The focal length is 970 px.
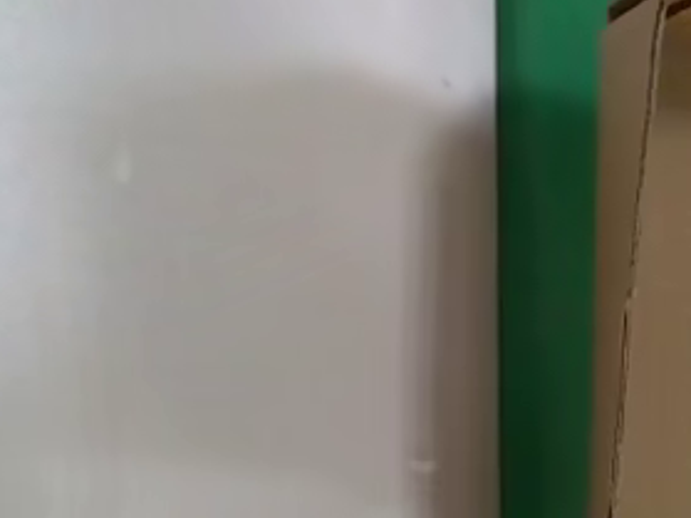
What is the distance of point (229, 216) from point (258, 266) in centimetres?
1.2

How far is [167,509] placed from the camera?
202mm

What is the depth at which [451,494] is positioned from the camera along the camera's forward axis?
0.233 metres

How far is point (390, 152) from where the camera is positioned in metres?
0.228

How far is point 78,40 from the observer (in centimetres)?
19.6

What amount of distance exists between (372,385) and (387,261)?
0.094 ft

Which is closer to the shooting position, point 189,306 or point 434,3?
point 189,306

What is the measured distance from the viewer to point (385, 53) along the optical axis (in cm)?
22.8

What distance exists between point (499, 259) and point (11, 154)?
11.1 cm

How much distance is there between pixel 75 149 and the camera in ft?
0.642

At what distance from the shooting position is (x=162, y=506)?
0.202 m

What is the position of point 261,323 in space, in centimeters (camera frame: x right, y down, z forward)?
(-1.7, 1.4, 21.2)

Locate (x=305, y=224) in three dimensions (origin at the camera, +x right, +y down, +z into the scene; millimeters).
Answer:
(-8, -7, 217)

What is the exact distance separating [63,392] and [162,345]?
0.066ft

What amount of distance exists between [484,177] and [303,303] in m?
0.057

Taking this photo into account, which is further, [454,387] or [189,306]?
[454,387]

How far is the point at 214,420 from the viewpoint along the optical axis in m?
0.207

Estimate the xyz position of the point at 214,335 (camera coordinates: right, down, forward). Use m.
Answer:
(-0.026, 0.016, 0.207)

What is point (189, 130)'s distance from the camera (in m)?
0.206

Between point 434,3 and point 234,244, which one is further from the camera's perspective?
point 434,3

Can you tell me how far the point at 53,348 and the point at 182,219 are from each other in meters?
0.035
